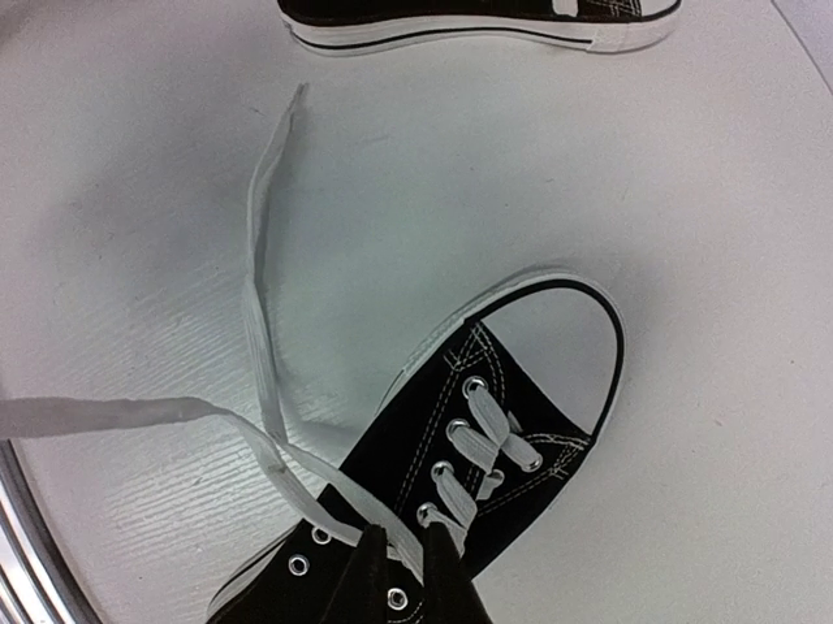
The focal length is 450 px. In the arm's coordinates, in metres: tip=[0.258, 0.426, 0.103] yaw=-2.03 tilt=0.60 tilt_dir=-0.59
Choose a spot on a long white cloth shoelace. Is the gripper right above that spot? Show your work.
Long white cloth shoelace: at (24, 416)
Spot straight below the gripper: (396, 471)
Gap right in the picture ≈ -0.207 m
Gap up in the picture ≈ 0.007 m
Picture right, in the arm's axes = (cos(yaw), sin(yaw)) = (cos(-2.03), sin(-2.03)) = (-0.443, -0.896)
Picture up, in the arm's axes = (-sin(yaw), cos(yaw)) = (0.896, -0.443)
Move = gap right * picture right + gap up * picture up = -0.207 * (-0.443, -0.896) + 0.007 * (0.896, -0.443) = (0.098, 0.182) m
Goal = tip + move = (0.258, 0.426) + (0.098, 0.182) = (0.356, 0.608) m
Length of the move = sqrt(0.098^2 + 0.182^2) = 0.207 m
Lined up (within 0.02 m)? 0.207 >= 0.02, so no
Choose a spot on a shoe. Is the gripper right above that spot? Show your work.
Shoe: at (352, 26)
Spot straight below the gripper: (396, 471)
Gap right in the picture ≈ -0.022 m
Gap up in the picture ≈ 0.208 m
Picture right, in the arm's axes = (cos(yaw), sin(yaw)) = (cos(-2.03), sin(-2.03)) = (-0.443, -0.896)
Picture up, in the arm's axes = (-sin(yaw), cos(yaw)) = (0.896, -0.443)
Move = gap right * picture right + gap up * picture up = -0.022 * (-0.443, -0.896) + 0.208 * (0.896, -0.443) = (0.196, -0.072) m
Goal = tip + move = (0.258, 0.426) + (0.196, -0.072) = (0.454, 0.354) m
Length of the move = sqrt(0.196^2 + (-0.072)^2) = 0.209 m
Lined up (within 0.02 m)? 0.209 >= 0.02, so no
